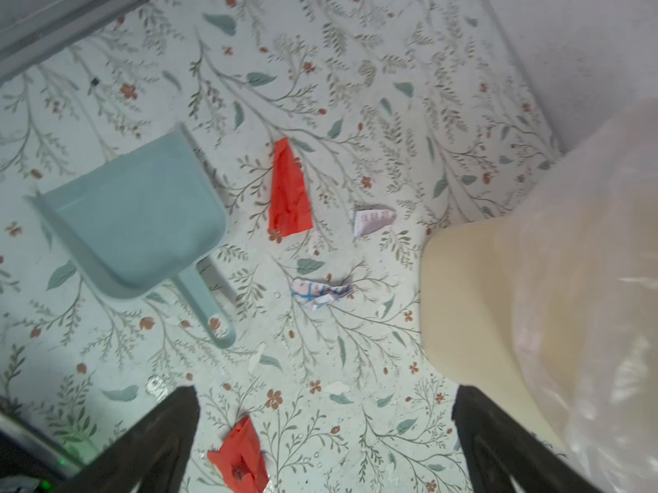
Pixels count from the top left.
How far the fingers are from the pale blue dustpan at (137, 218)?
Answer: approx 24.8 centimeters
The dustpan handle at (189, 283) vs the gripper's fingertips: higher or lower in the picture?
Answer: The dustpan handle at (189, 283) is higher in the picture.
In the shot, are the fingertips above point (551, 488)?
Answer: Yes.
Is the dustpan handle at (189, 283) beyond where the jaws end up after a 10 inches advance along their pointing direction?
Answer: no
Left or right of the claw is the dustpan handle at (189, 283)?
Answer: Left, as far as I can tell.
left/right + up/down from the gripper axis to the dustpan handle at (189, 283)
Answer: It's 11.9 centimeters left and 5.1 centimeters down.
